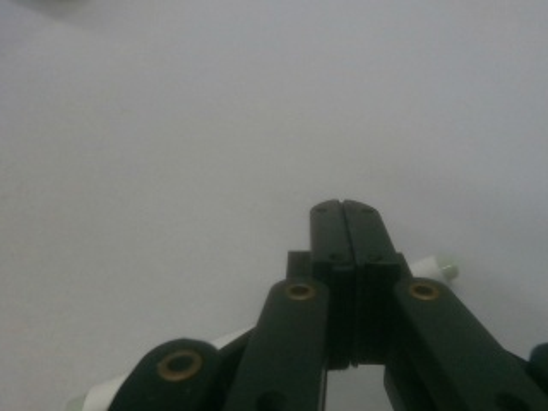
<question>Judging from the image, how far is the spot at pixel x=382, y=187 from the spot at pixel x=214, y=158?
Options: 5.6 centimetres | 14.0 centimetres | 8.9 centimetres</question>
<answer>8.9 centimetres</answer>
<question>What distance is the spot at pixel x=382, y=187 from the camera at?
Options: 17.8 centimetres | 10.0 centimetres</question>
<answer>17.8 centimetres</answer>
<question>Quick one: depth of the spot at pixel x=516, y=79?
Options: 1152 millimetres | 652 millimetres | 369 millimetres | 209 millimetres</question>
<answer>209 millimetres</answer>
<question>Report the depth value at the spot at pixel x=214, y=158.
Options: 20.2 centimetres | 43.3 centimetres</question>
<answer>20.2 centimetres</answer>
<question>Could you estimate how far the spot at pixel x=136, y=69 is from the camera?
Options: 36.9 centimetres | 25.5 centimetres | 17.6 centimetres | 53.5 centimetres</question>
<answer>25.5 centimetres</answer>
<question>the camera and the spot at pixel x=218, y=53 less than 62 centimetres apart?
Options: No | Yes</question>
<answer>Yes</answer>
